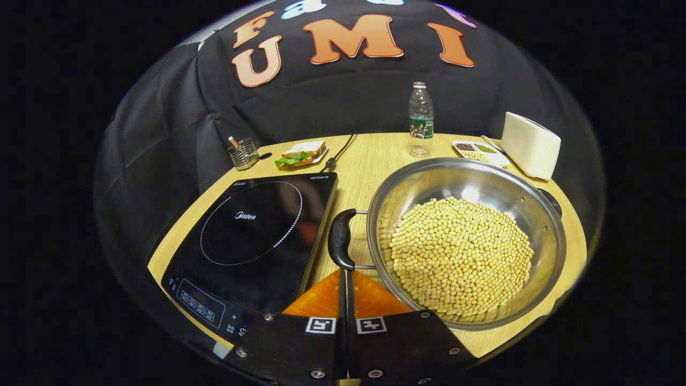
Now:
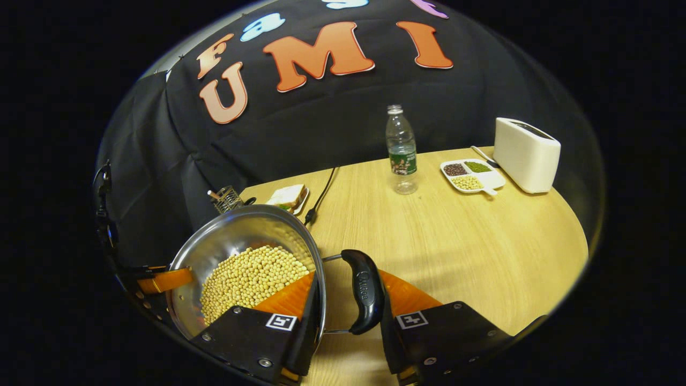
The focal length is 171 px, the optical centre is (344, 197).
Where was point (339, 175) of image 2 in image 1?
[357, 141]
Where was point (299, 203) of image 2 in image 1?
[319, 154]
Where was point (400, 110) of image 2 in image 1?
[424, 86]
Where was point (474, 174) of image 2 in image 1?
[482, 152]
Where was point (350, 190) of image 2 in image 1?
[368, 149]
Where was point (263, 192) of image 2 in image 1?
[280, 148]
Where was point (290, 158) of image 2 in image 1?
[310, 124]
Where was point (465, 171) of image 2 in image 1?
[474, 150]
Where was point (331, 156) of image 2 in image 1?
[349, 126]
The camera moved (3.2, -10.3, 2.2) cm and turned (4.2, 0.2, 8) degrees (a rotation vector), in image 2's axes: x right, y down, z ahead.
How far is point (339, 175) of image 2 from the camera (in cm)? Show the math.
Match in image 1: (357, 141)
Lens distortion: too large to triangulate
Depth by eye ≈ 56.3 cm
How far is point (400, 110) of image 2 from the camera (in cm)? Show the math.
Match in image 1: (424, 86)
Lens distortion: too large to triangulate
Depth by eye ≈ 28.8 cm
